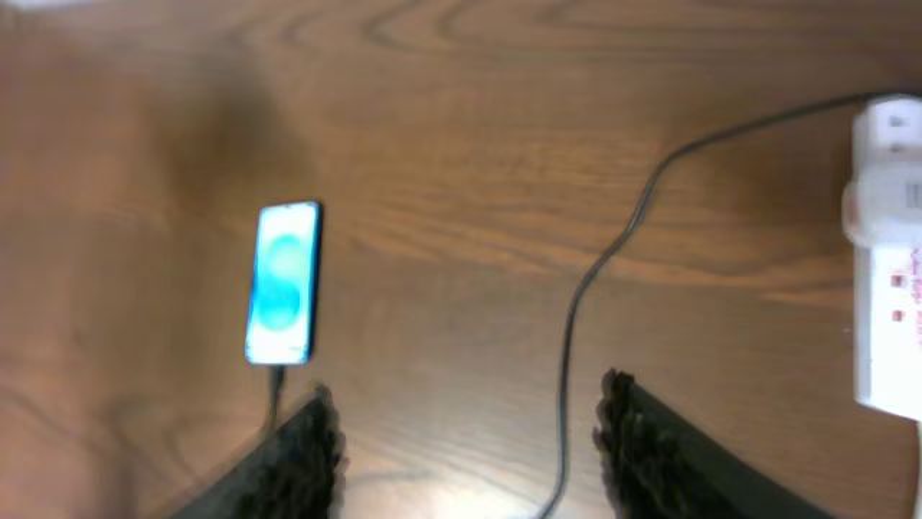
Input: In the approach direction, what's the distance between the fingertips and the white adapter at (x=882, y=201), in centimeters?
Output: 19.4 cm
Input: Give the horizontal offset in the image from the fingertips to the white adapter. (Unit: centimeters)
Output: Right 25.1 cm
